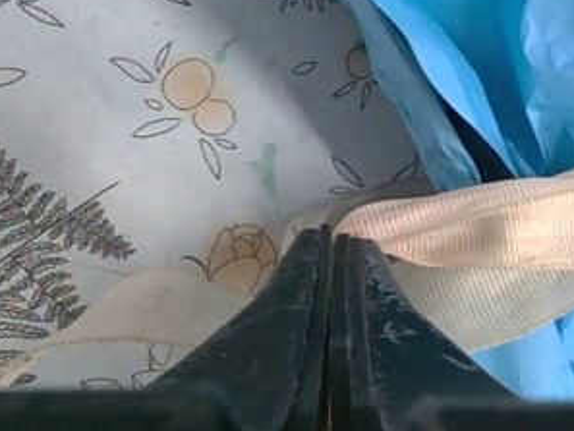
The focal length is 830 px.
Comparing the surface at (569,244) and the surface at (109,259), the smaller distance from the camera belongs to the surface at (569,244).
